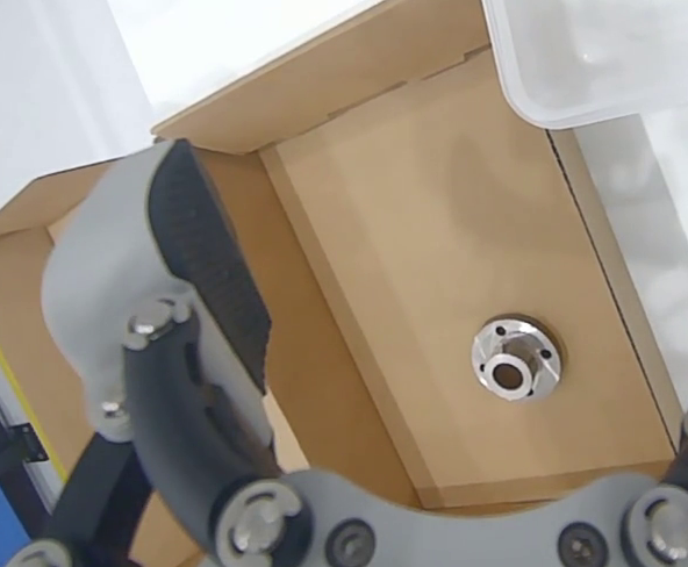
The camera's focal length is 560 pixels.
lens-to-round flanged bushing near 518,363 distance (centimetres) = 31.6
farther one between the point at 660,195 and the point at 418,273 = point at 418,273
the point at 660,195–the point at 24,142 distance (centimetres) = 135.1
sensor-to-point at 571,396 distance (centimetres) = 33.3
which nearer the point at 24,142 or the point at 55,433 = point at 55,433
the point at 597,176 camera distance (centimetres) = 27.4
